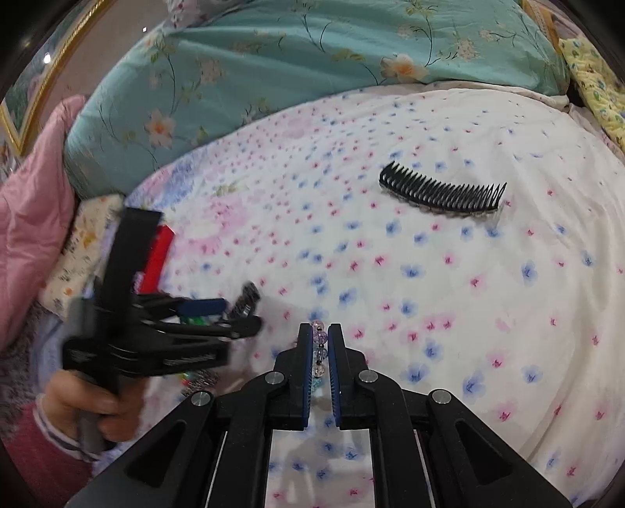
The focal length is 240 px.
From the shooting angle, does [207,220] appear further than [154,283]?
Yes

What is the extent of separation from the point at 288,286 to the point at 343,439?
137 millimetres

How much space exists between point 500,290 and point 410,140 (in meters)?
0.233

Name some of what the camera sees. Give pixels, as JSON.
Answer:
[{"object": "teal floral pillow", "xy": [297, 59]}]

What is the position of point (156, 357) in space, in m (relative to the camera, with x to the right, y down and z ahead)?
(-0.096, 0.053, 0.113)

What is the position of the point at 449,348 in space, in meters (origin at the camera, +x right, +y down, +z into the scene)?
(0.082, 0.050, 0.128)

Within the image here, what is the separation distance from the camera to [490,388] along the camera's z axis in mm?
101

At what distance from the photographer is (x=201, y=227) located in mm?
351

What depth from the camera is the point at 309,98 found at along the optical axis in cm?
41.3

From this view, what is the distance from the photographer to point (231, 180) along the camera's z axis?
406mm

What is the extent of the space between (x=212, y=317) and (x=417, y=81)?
0.560 m

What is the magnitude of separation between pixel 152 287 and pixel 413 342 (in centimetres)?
34.4

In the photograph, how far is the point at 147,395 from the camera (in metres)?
0.210

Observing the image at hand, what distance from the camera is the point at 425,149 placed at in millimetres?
251

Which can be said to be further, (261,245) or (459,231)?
(261,245)

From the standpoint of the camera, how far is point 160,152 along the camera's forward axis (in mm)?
474

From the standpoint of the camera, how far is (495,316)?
125 millimetres

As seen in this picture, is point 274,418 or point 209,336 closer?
point 274,418
